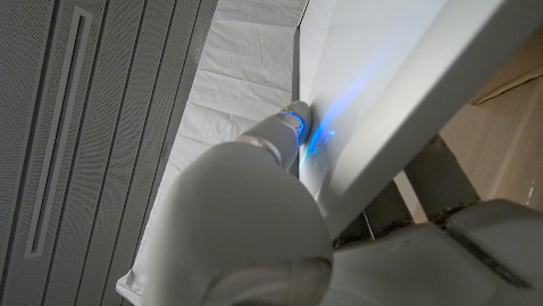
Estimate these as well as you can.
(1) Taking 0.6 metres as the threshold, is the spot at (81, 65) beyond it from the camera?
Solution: Yes
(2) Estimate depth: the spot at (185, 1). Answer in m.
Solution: 1.82 metres
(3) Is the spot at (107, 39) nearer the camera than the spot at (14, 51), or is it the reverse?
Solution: The spot at (14, 51)
